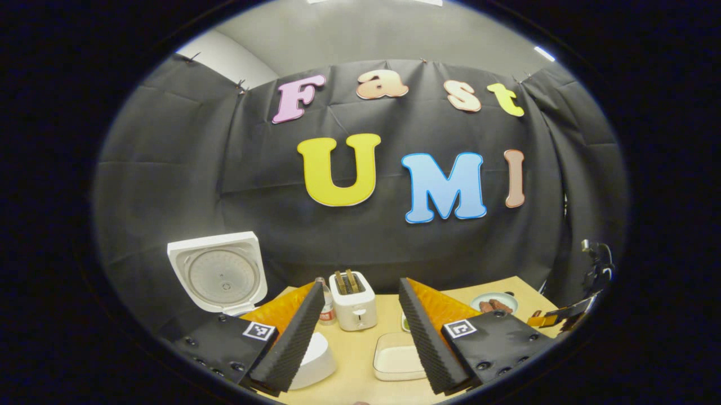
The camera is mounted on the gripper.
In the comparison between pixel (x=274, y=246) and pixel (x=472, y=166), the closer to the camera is pixel (x=472, y=166).
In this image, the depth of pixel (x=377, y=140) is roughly 0.699 m.
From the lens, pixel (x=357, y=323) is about 0.481 m away.
